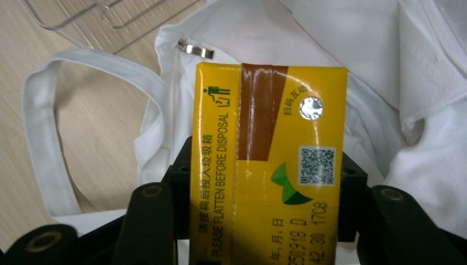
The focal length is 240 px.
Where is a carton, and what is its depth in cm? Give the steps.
Pixel: (270, 159)
Endpoints: (191, 163), (341, 168)
Size in pixels = √((341 - 191)² + (168 - 163)²) = 150 px
True size ≈ 4.3 cm
Depth = focal length · true size / size in pixels = 240 · 4.3 / 150 = 6.9 cm
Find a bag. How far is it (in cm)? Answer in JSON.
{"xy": [419, 83], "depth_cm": 15.1}
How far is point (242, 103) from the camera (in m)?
0.068
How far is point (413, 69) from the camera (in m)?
0.152
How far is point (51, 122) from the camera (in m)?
0.224
